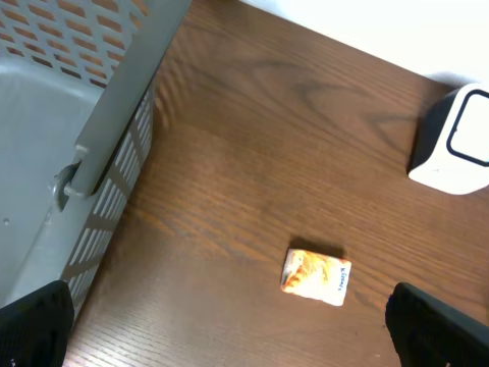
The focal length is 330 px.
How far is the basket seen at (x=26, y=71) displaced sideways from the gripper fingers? Left: 25.1 cm
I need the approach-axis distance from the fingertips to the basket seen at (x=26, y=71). 35.7 cm
